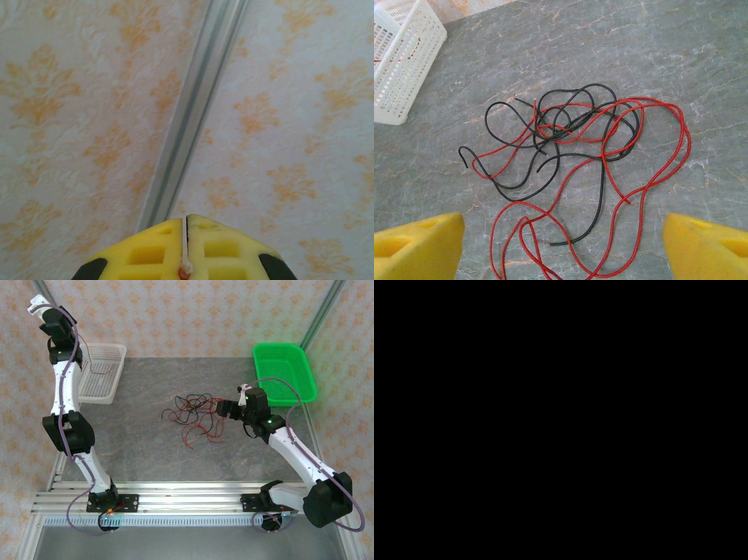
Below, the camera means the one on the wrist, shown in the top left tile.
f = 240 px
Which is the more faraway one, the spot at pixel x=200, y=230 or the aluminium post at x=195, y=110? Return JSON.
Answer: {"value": "aluminium post at x=195, y=110"}
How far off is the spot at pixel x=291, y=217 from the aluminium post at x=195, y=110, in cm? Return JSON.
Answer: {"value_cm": 17.8}
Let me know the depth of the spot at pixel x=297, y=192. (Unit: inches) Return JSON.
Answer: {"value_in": 11.1}
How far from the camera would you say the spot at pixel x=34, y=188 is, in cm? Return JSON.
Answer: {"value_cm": 18.3}
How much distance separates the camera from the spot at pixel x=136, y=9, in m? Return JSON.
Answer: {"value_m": 0.186}
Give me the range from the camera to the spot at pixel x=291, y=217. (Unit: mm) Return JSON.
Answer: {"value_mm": 291}
